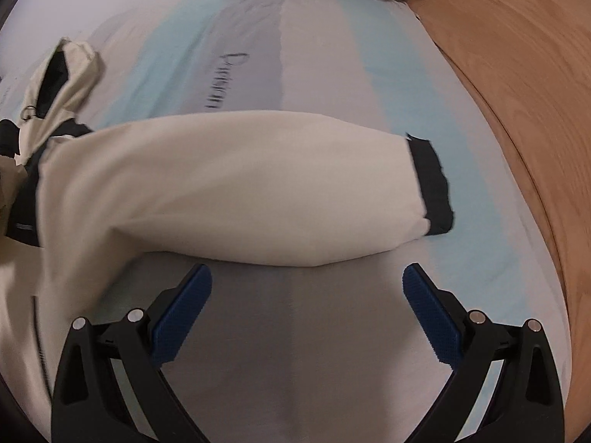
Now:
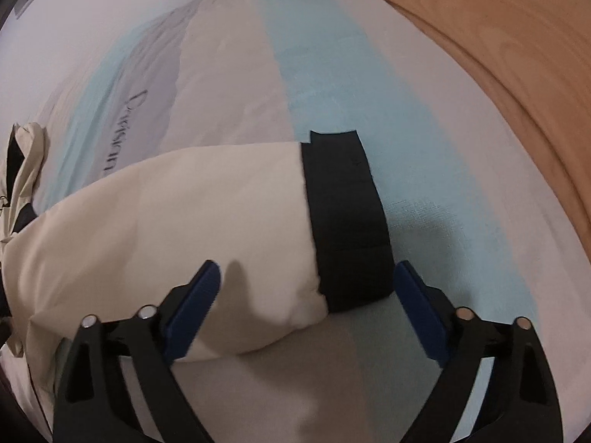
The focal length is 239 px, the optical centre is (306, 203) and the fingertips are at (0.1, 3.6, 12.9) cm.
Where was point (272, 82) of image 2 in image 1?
[365, 88]
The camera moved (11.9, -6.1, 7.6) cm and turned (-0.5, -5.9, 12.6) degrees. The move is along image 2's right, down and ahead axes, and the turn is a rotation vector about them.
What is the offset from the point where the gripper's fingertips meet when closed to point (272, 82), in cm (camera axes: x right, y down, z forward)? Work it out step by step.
Match in image 1: (365, 88)
Lens distortion: too large to triangulate
Depth ≈ 22.6 cm
Right of the camera ≈ -3.6 cm
Down from the camera ≈ -12.8 cm
From the fingertips = (right, down, depth) - fingertips = (-3.6, -12.8, 22.6) - (0.1, 3.6, 12.9) = (-3.7, -16.4, 9.7) cm
Would the fingertips close on that exact spot? no
